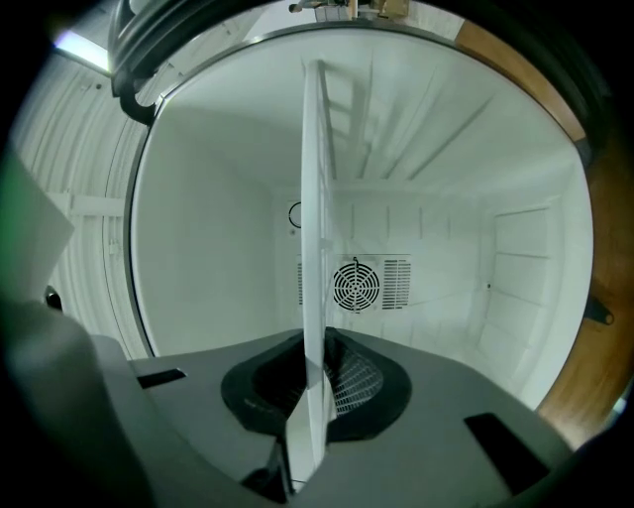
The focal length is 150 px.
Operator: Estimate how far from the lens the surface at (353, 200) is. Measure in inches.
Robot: 9.3 in
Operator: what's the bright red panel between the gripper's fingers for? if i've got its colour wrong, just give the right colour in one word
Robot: white
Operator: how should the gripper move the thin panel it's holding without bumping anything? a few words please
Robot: slowly, clear of the walls
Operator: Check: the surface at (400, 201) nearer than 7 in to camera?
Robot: no
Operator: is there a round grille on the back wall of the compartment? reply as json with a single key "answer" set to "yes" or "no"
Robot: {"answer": "yes"}
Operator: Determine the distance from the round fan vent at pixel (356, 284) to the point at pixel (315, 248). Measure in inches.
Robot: 7.2 in
